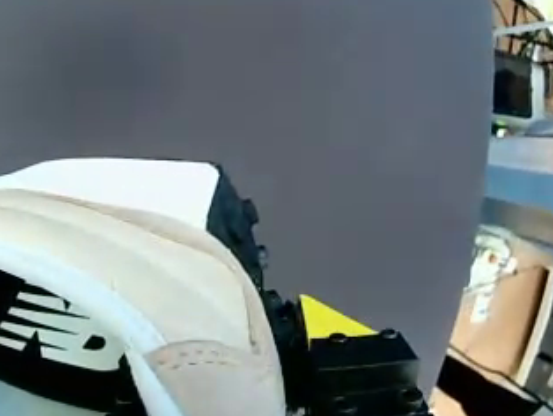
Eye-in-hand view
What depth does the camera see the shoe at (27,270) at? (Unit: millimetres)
69 millimetres
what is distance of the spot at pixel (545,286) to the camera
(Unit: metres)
1.583 metres
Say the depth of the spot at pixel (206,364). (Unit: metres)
0.070 metres
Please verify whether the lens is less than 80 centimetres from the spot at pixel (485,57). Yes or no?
yes
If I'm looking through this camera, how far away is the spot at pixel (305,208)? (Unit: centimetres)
40.7 centimetres
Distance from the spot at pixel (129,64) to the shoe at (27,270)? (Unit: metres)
0.325 metres
